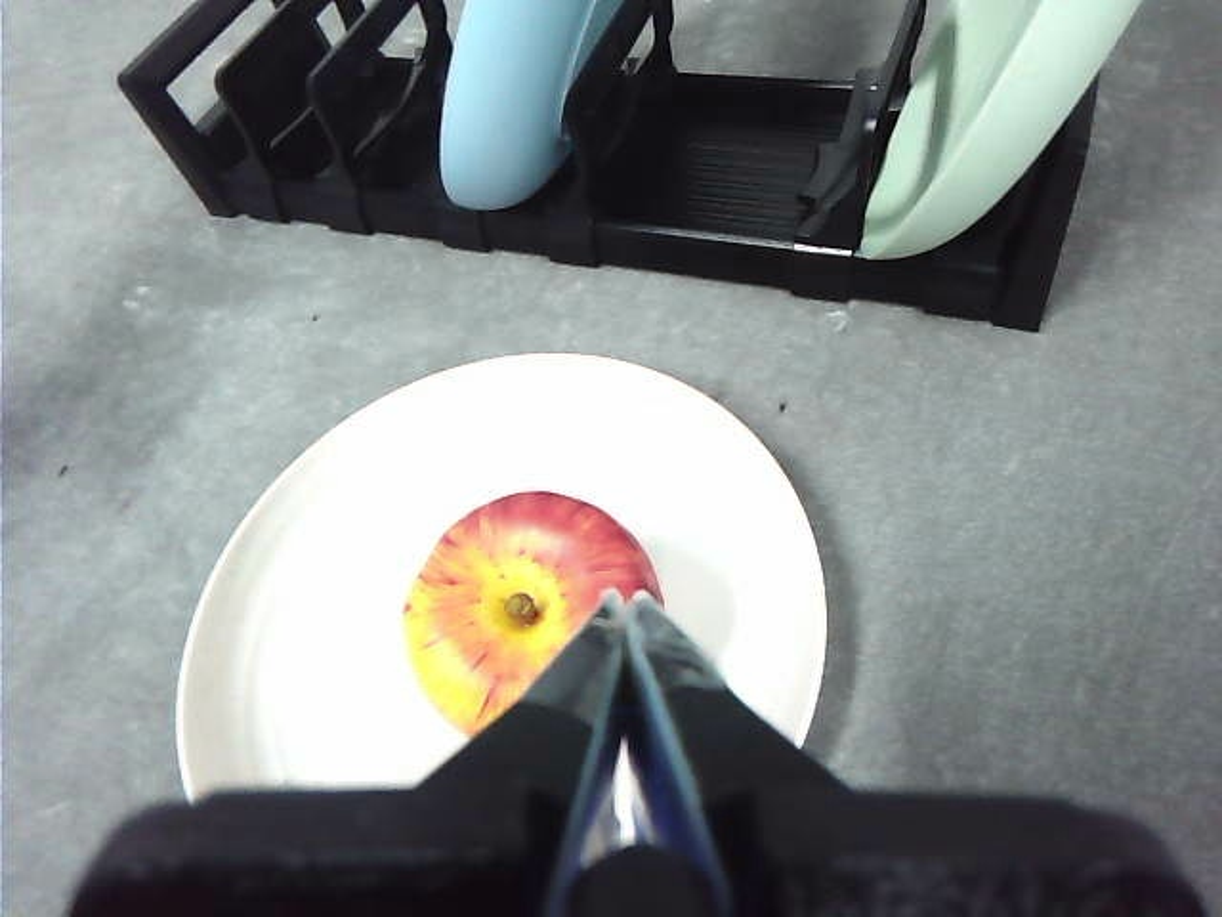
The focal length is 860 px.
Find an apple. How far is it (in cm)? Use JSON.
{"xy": [520, 572], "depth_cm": 22.2}
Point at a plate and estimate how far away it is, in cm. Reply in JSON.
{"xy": [298, 692], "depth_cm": 28.3}
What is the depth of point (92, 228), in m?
0.462
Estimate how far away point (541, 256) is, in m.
0.388
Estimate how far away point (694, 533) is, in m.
0.292
